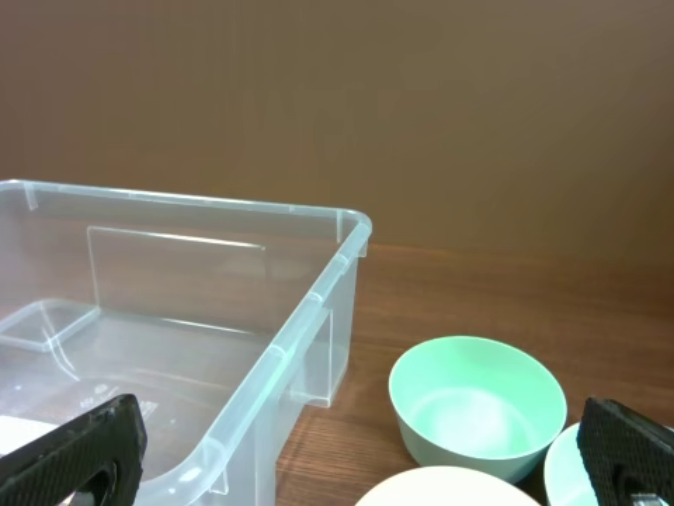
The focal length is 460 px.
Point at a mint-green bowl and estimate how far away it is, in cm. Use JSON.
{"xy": [476, 394], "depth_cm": 36.3}
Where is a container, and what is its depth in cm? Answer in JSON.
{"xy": [167, 297], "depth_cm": 44.8}
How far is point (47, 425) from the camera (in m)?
0.333
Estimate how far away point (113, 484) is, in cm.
8.3
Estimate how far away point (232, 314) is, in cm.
43.7
